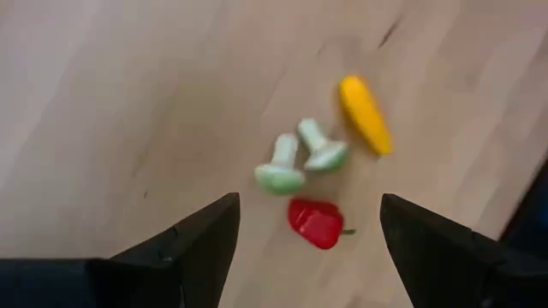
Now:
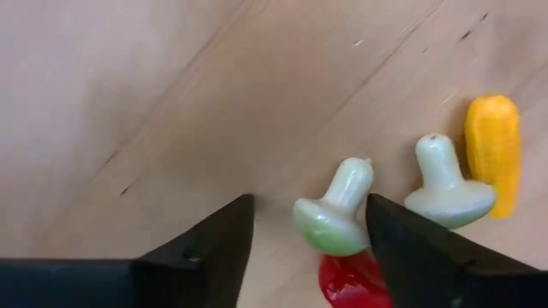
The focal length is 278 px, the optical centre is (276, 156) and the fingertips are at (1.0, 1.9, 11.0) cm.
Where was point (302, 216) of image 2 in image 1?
[261, 176]
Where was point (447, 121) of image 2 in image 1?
[332, 99]
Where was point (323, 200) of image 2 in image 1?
[271, 162]
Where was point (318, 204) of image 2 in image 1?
[269, 163]
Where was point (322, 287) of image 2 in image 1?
[293, 226]
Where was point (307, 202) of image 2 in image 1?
[262, 164]
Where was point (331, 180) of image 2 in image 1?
[275, 151]
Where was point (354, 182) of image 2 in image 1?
[286, 146]
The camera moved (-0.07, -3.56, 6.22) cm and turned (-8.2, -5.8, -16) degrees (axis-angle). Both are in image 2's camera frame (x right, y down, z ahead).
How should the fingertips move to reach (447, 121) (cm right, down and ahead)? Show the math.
In image 1: (332, 99)
Lens distortion: small
Without the rotation = (332, 99) rotated by (8.2, 5.8, 16) degrees = (385, 77)
Disparity in x = 385 − 447 = -62 px
Pixels from centre = 385 − 276 = 109 px
Depth = (focal length × move right − pixels from centre × move ahead) ÷ disparity = (278 × (-0.07) − 109 × 6.22) ÷ (-62) = (-19.46 − 677.98) ÷ (-62) = -697.44 ÷ (-62) = 11.2 cm
Right of the camera = (x − centre x) × depth ÷ focal length = (447 − 276) × 11.2 ÷ 278 = 6.9 cm
Down from the camera = (y − centre y) × depth ÷ focal length = (121 − 156) × 11.2 ÷ 278 = -1.4 cm
Offset = (right, down, depth) − fingertips = (6.9, -1.4, 11.2) − (1.0, 1.9, 11.0) = (5.9, -3.3, 0.2) cm
Would the fingertips close on that exact spot? no
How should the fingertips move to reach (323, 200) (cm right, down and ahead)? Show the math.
In image 1: (271, 162)
Lens distortion: small
Without the rotation = (271, 162) rotated by (8.2, 5.8, 16) degrees = (303, 125)
Disparity in y = 125 − 200 = -75 px
Pixels from centre = 125 − 156 = -31 px
Depth = (focal length × move down − pixels from centre × move ahead) ÷ disparity = (278 × (-3.56) − (-31) × 6.22) ÷ (-75) = (-989.68 − (-192.82)) ÷ (-75) = -796.86 ÷ (-75) = 10.6 cm
Right of the camera = (x − centre x) × depth ÷ focal length = (323 − 276) × 10.6 ÷ 278 = 1.8 cm
Down from the camera = (y − centre y) × depth ÷ focal length = (200 − 156) × 10.6 ÷ 278 = 1.7 cm
Offset = (right, down, depth) − fingertips = (1.8, 1.7, 10.6) − (1.0, 1.9, 11.0) = (0.8, -0.2, -0.4) cm
Would the fingertips close on that exact spot? yes
